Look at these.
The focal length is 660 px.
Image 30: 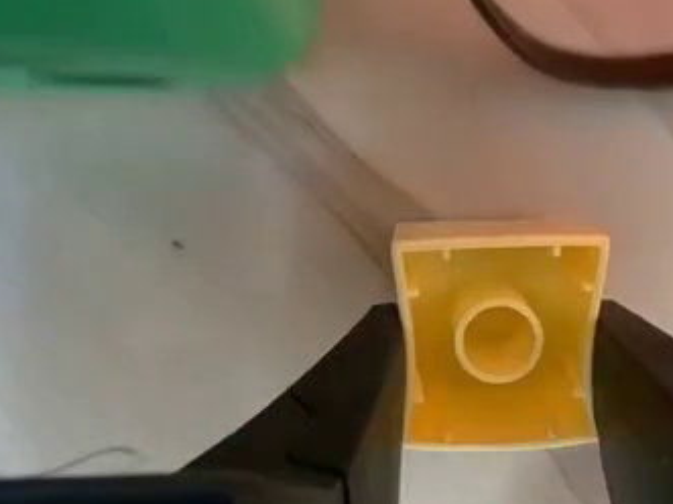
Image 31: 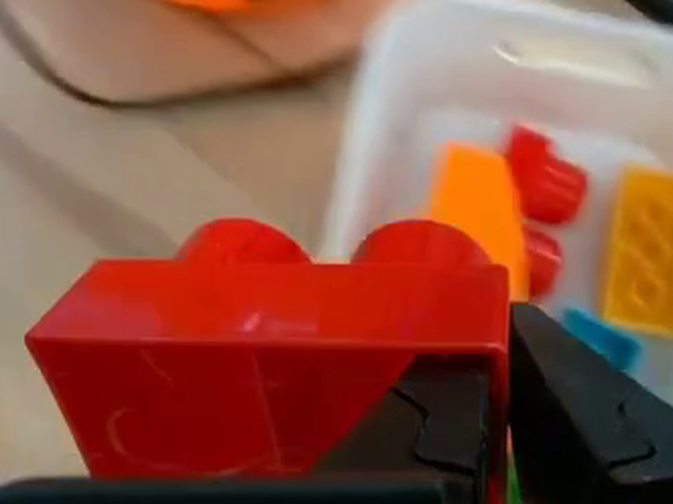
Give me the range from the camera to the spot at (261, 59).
0.309m, roughly.

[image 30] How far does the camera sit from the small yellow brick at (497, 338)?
Maybe 0.100m.

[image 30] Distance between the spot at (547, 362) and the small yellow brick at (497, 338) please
About 0.009m apart.

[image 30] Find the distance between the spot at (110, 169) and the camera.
Looks like 0.124m.

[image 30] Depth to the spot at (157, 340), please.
Estimated at 0.129m.

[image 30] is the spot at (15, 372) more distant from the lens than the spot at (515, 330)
yes

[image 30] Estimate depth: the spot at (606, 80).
That's 0.110m.

